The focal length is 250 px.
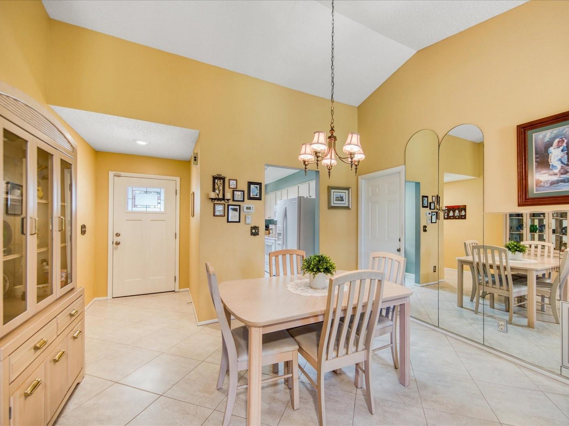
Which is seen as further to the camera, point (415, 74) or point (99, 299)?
point (99, 299)

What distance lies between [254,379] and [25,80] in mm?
2816

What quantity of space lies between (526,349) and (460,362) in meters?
0.58

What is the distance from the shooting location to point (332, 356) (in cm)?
159

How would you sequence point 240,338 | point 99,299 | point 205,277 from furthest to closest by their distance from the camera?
point 99,299 > point 205,277 > point 240,338

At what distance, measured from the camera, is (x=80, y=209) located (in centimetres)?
336

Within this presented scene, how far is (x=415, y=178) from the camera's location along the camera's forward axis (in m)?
3.20

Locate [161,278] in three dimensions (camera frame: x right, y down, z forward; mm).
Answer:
(-2069, 1111, 4396)

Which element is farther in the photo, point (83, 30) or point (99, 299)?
point (99, 299)

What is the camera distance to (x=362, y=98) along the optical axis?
4013 mm

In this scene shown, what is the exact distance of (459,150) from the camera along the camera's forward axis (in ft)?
9.05

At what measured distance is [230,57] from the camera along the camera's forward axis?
10.1 feet

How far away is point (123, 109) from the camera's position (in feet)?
9.11

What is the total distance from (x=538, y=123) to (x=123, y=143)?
4687mm

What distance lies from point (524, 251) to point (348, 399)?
2032 millimetres

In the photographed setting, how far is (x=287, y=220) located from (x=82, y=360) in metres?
3.45

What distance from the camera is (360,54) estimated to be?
10.3 feet

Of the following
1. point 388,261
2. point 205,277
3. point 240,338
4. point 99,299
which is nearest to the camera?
point 240,338

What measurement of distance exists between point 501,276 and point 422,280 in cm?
89

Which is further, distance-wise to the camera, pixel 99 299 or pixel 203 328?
pixel 99 299

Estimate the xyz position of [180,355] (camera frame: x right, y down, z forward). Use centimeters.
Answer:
(-97, 135, 243)

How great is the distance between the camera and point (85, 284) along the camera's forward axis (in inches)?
142

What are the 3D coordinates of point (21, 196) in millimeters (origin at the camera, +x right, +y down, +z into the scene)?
(-1432, -91, 1455)
